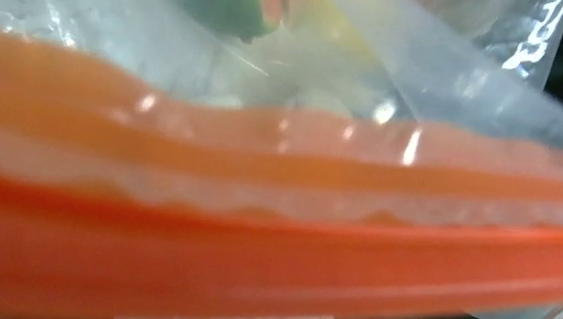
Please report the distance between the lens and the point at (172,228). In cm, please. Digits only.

15.4

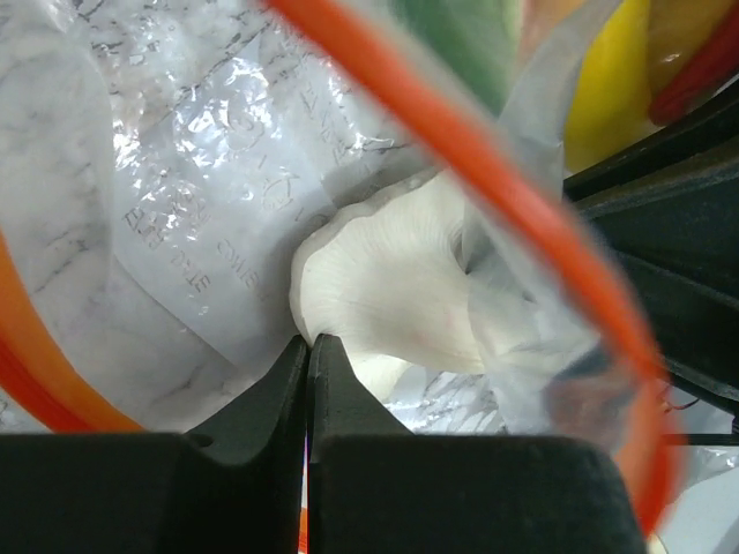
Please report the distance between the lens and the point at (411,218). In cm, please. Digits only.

15.0

